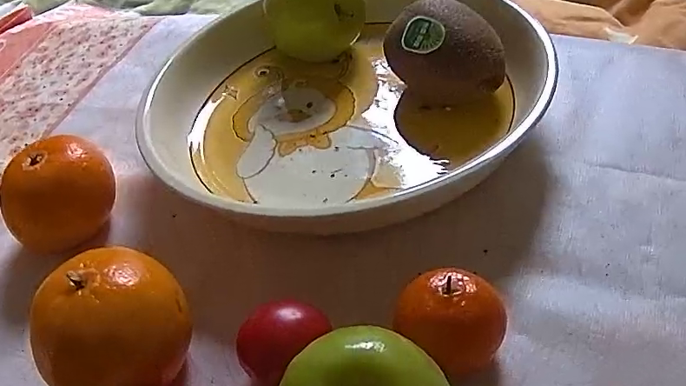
<question>Which of the small red fruit at (277,330) or the brown kiwi leaves more empty space between itself and the top of the image?</question>
<answer>the small red fruit</answer>
<question>Is the right half of the image free of the part of the cream bowl at (238,36)?</question>
<answer>yes</answer>
<question>If the image is given a quarter turn clockwise, would the small red fruit at (277,330) end up above or below the brown kiwi?</question>
<answer>above</answer>
<question>Suppose the small red fruit at (277,330) and the brown kiwi swapped spots. In the image, which side of the brown kiwi would the small red fruit at (277,330) then be on: right or left?</question>
<answer>right</answer>
<question>With y growing downward, would a filter keeping objects whose y is smaller than the y of the small red fruit at (277,330) keep the brown kiwi?</question>
<answer>yes</answer>
